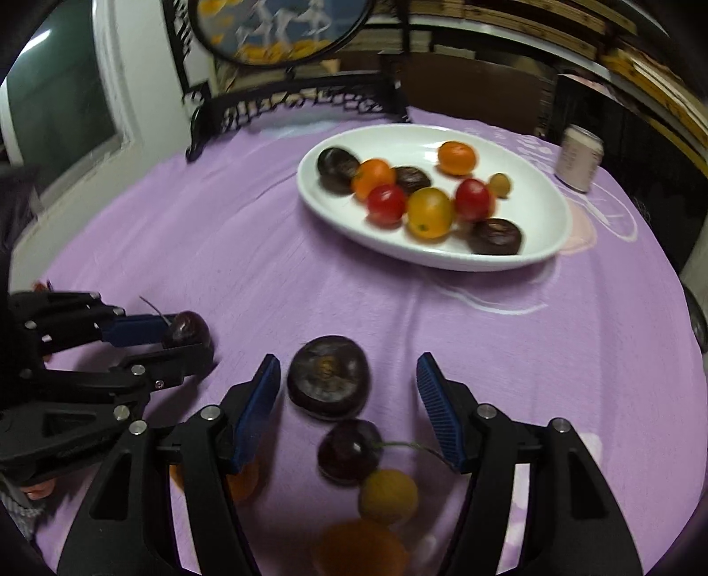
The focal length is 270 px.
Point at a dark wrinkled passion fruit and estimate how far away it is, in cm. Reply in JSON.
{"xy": [328, 375], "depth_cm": 11.8}
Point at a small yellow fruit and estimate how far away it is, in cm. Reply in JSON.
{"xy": [388, 496], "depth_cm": 8.3}
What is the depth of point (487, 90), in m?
0.71
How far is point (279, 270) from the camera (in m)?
0.19
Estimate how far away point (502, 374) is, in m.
0.13
